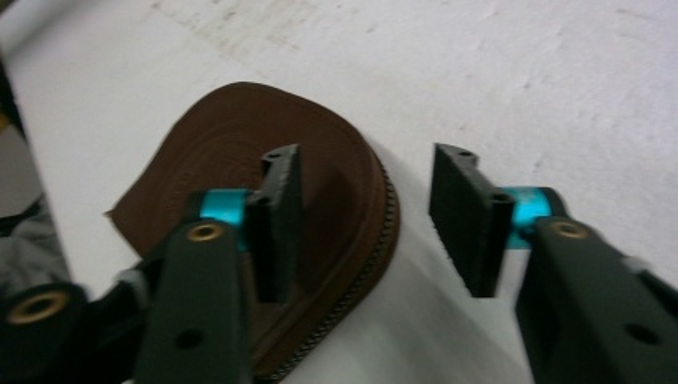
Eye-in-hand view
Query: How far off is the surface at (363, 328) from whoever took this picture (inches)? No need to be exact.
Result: around 4 in
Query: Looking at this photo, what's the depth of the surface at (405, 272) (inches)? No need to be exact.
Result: around 4 in
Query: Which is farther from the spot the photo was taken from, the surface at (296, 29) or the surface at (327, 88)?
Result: the surface at (296, 29)
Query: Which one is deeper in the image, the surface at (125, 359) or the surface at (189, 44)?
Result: the surface at (189, 44)
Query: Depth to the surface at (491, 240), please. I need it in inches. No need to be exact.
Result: around 3 in
